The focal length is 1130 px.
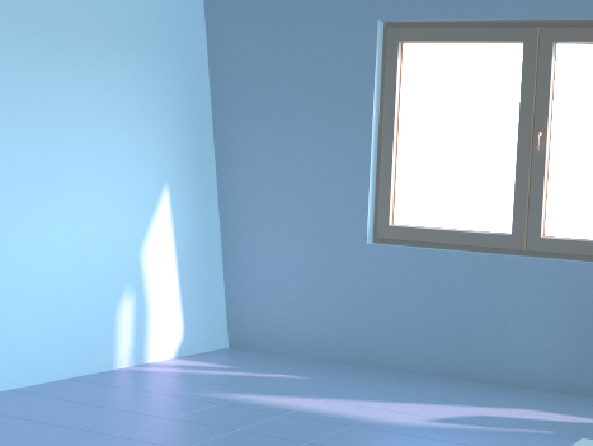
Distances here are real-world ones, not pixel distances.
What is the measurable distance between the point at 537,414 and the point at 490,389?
1.98ft

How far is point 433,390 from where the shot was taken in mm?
5856

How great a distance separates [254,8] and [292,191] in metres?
1.12

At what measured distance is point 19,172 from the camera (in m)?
5.56

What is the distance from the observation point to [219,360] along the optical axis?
6.52 metres

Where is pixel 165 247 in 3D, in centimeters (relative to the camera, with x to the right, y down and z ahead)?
(-74, 14, 649)

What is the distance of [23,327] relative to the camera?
557cm

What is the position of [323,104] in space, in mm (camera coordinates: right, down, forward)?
(158, -685, 6584)

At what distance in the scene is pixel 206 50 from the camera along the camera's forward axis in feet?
22.9

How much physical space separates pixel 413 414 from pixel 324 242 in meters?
1.60

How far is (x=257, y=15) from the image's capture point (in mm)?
6796

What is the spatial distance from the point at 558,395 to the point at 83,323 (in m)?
2.50

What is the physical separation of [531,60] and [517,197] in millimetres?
739

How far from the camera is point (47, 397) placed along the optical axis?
5.39 meters

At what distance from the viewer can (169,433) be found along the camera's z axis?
4.76 metres

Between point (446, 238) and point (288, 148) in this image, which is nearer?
point (446, 238)

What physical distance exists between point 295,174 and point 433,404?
1803 millimetres

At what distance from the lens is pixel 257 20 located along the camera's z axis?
680 centimetres

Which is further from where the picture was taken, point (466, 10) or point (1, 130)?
point (466, 10)

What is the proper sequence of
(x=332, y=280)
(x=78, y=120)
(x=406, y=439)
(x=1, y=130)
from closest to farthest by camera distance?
(x=406, y=439)
(x=1, y=130)
(x=78, y=120)
(x=332, y=280)

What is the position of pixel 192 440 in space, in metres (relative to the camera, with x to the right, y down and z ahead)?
(-0.43, 0.89, 4.66)

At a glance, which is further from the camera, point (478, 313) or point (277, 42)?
point (277, 42)

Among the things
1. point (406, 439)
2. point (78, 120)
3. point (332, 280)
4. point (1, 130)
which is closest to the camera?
point (406, 439)
